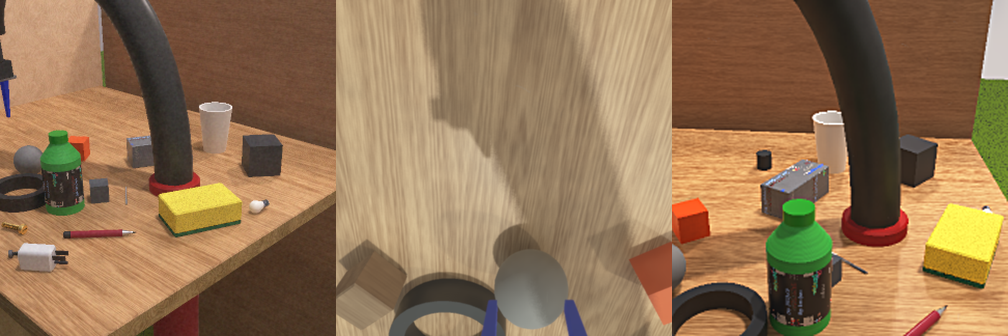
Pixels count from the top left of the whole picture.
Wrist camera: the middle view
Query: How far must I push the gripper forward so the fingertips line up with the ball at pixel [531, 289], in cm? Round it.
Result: 5 cm forward.
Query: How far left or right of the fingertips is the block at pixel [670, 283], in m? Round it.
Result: About 0.11 m to the right, I think.
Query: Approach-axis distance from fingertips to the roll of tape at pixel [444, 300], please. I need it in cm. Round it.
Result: 8 cm or so.
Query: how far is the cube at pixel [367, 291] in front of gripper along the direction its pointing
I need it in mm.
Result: That'd be 65 mm.
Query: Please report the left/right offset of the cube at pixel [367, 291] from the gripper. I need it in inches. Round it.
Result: 5 in to the left or so.
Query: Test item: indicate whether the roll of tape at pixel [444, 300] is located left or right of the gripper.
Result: The answer is left.
